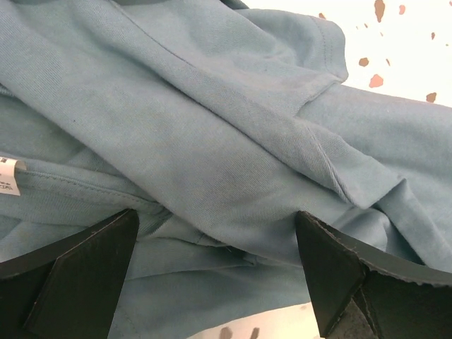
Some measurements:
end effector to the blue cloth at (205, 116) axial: 3.1 centimetres
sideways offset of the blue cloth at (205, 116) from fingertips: left by 0.4 centimetres
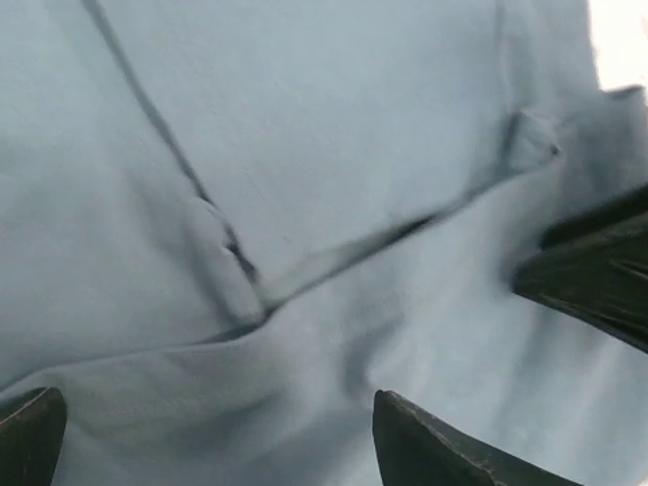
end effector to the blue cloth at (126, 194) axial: 5.5 centimetres
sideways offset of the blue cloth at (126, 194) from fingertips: left by 2.8 centimetres
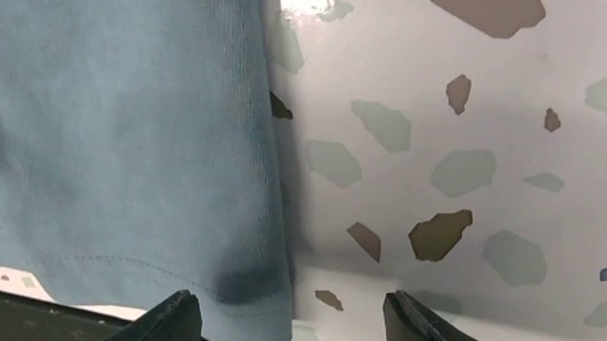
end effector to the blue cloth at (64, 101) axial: 4.0 centimetres
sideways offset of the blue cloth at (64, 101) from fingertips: left by 6.3 centimetres
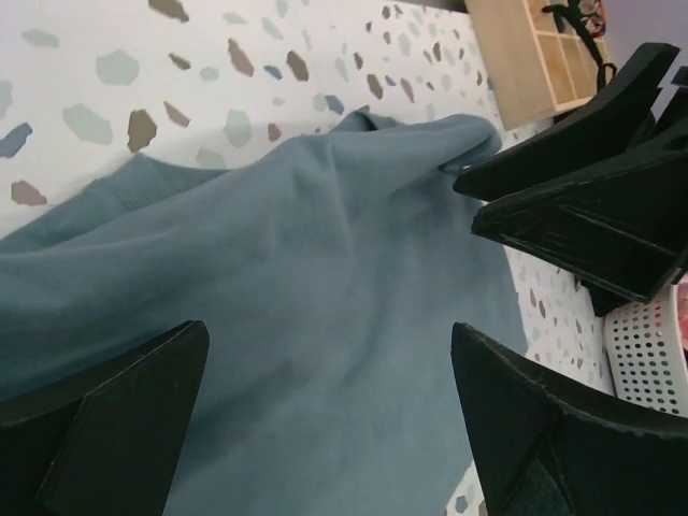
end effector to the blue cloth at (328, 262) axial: 5.6 centimetres
